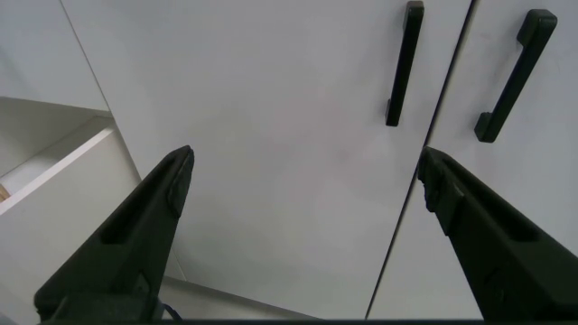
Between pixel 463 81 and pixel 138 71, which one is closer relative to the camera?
pixel 463 81

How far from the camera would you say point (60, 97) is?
1.304 feet

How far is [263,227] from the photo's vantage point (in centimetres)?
44.6

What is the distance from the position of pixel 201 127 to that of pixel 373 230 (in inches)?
9.82

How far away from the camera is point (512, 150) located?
0.827ft

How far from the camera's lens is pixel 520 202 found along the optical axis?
0.923ft

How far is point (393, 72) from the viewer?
247 millimetres

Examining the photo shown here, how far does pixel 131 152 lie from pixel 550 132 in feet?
1.576

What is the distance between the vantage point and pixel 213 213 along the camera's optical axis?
1.530 ft

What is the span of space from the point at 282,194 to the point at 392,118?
19.0 centimetres

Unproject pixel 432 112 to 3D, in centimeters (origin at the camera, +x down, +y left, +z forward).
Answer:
(-4.3, -12.6, 25.4)

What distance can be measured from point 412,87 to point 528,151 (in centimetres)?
11.4

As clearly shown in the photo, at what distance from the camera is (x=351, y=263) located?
1.394 ft

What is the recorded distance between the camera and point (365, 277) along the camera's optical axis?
0.438m

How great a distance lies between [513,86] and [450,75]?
4.3cm

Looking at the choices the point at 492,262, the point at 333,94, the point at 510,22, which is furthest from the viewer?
the point at 333,94

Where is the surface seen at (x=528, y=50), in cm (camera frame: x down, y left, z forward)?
(-7.2, -15.7, 18.9)

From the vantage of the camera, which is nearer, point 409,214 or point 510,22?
point 510,22

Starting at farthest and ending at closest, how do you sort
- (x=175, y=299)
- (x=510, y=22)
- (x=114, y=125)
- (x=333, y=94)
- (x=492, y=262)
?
1. (x=175, y=299)
2. (x=114, y=125)
3. (x=333, y=94)
4. (x=510, y=22)
5. (x=492, y=262)

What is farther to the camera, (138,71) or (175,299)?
(175,299)

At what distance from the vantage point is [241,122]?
33.8cm

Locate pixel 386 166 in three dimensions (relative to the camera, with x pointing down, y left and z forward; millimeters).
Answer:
(5, -104, 308)

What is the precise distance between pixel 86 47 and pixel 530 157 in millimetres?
463
